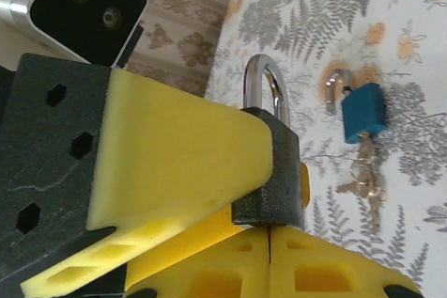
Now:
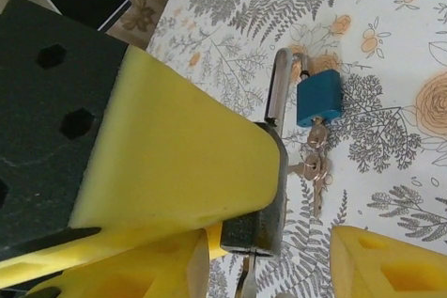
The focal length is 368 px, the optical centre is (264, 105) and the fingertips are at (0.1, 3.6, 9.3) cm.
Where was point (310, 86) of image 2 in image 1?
[353, 100]
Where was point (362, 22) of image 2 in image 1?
[396, 27]
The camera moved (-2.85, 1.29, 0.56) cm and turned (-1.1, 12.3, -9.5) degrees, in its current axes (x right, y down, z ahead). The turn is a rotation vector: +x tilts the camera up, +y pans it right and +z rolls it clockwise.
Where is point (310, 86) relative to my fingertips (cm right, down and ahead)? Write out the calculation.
Same point in image 1: (353, 100)
Lens distortion: small
Without the rotation = (353, 100) rotated by (1.1, -12.3, 9.5) degrees = (273, 101)
Shift in x = 273 - 310 = -37 px
Pixels from centre = 273 - 264 = 9 px
Depth = (focal length · move right - pixels from centre · move ahead) / shift = (368 · (-2.85) - 9 · 0.56) / (-37) = (-1048.8 - 5.04) / (-37) = -1053.84 / (-37) = 28.5 cm
Right of the camera = (x - centre x) · depth / focal length = (310 - 264) · 28.5 / 368 = 3.6 cm
Down from the camera = (y - centre y) · depth / focal length = (86 - 105) · 28.5 / 368 = -1.5 cm
From the fingertips = (right, down, depth) - fingertips = (3.6, -1.5, 28.5) - (0.1, 3.6, 9.3) = (3.5, -5.1, 19.2) cm
Between the fingers? no
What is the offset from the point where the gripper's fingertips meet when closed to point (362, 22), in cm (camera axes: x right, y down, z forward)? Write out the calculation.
Same point in image 1: (396, 27)
Lens distortion: small
Without the rotation = (396, 27) rotated by (1.1, -12.3, 9.5) degrees = (323, 39)
Shift in x = 323 - 362 = -39 px
Pixels from centre = 323 - 264 = 59 px
Depth = (focal length · move right - pixels from centre · move ahead) / shift = (368 · (-2.85) - 59 · 0.56) / (-39) = (-1048.8 - 33.04) / (-39) = -1081.84 / (-39) = 27.7 cm
Right of the camera = (x - centre x) · depth / focal length = (362 - 264) · 27.7 / 368 = 7.4 cm
Down from the camera = (y - centre y) · depth / focal length = (22 - 105) · 27.7 / 368 = -6.2 cm
From the fingertips = (right, down, depth) - fingertips = (7.4, -6.2, 27.7) - (0.1, 3.6, 9.3) = (7.3, -9.8, 18.4) cm
Between the fingers? no
